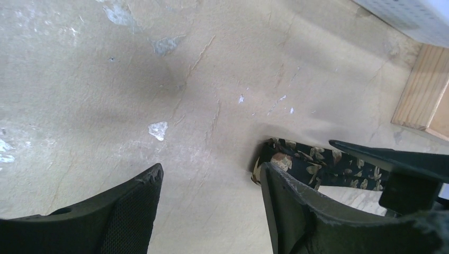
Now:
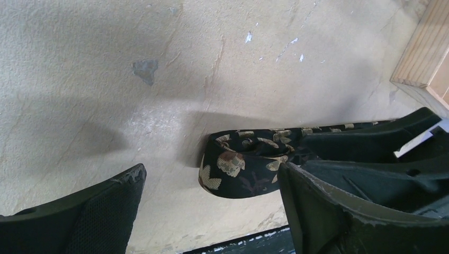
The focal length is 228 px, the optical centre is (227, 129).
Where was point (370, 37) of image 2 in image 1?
[360, 87]
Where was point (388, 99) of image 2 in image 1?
[394, 140]
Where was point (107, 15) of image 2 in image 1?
[132, 94]
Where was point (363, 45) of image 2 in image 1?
[354, 95]
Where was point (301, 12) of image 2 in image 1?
[286, 75]
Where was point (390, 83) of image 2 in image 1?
[392, 125]
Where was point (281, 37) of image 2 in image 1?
[271, 96]
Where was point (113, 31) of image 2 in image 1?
[136, 105]
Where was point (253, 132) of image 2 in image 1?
moved
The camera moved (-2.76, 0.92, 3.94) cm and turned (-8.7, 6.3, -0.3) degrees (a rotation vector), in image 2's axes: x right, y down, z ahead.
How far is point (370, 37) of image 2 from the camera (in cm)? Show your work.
In image 1: (360, 87)
Lens distortion: small
Without the rotation = (360, 87) rotated by (8.7, -6.3, 0.3) degrees = (333, 54)
Disparity in x = 333 - 370 = -37 px
Pixels from centre = 333 - 227 = 106 px
Depth = (focal length * move right - pixels from centre * move ahead) / disparity = (228 * (-2.76) - 106 * 3.94) / (-37) = (-629.28 - 417.64) / (-37) = -1046.92 / (-37) = 28.3 cm
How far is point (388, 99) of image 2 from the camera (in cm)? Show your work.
In image 1: (394, 140)
Lens distortion: small
Without the rotation = (394, 140) rotated by (8.7, -6.3, 0.3) degrees = (359, 106)
Disparity in x = 359 - 388 = -29 px
Pixels from centre = 359 - 227 = 132 px
Depth = (focal length * move right - pixels from centre * move ahead) / disparity = (228 * (-2.76) - 132 * 3.94) / (-29) = (-629.28 - 520.08) / (-29) = -1149.36 / (-29) = 39.6 cm
